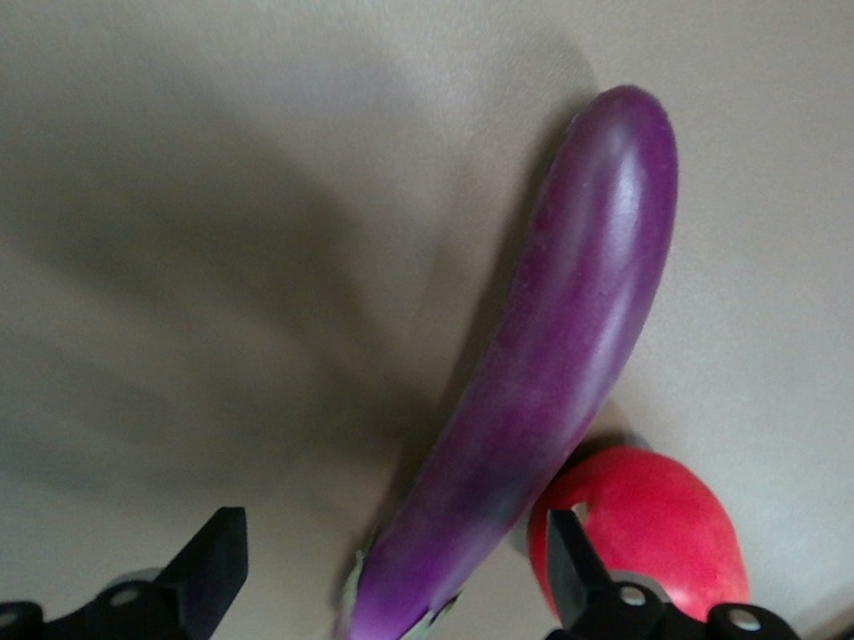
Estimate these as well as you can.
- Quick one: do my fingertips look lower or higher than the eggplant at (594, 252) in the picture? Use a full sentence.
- The fingertips are lower in the picture.
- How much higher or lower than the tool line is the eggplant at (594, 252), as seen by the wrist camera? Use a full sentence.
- On the wrist cam picture, the eggplant is away from where the fingers aim, vertically, by 0.083m up.
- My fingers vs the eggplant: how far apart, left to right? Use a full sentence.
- Relative to the jaws, the side-to-side position of the eggplant is 0.051m right.
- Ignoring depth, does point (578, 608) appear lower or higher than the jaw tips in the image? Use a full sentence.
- Point (578, 608) is lower in the image.
